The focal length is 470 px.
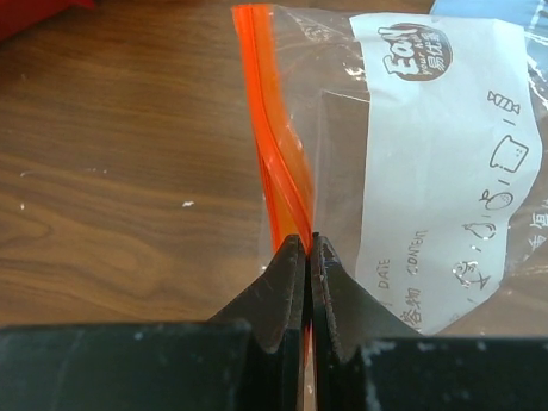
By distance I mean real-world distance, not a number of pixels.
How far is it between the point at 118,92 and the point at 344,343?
1.068ft

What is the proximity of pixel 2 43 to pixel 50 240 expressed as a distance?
161mm

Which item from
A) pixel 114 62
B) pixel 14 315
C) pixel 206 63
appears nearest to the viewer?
pixel 206 63

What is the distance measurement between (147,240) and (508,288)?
0.25m

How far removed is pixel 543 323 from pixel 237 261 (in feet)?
0.65

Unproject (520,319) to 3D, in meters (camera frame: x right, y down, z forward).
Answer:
(0.148, 0.069, 0.271)

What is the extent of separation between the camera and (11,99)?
0.39 meters

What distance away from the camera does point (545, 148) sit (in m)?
0.24

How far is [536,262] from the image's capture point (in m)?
0.26

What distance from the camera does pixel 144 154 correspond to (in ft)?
1.15

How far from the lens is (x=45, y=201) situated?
386 millimetres

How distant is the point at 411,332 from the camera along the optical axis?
0.08 metres

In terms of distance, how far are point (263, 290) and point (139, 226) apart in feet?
0.91

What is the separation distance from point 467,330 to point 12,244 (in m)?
0.36

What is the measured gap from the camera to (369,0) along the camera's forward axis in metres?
0.28

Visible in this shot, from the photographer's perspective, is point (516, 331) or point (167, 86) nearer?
point (516, 331)

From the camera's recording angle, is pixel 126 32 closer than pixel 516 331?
No

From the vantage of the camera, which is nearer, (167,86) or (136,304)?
(167,86)

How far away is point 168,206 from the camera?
0.35 metres

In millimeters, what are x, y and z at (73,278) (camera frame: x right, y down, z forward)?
(-157, 57, 384)

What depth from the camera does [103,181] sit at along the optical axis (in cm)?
36.5

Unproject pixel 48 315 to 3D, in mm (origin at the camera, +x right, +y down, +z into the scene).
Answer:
(-182, 89, 397)

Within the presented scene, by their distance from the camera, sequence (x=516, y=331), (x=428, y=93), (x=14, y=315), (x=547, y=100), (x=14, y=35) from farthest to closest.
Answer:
(x=14, y=315), (x=14, y=35), (x=516, y=331), (x=547, y=100), (x=428, y=93)
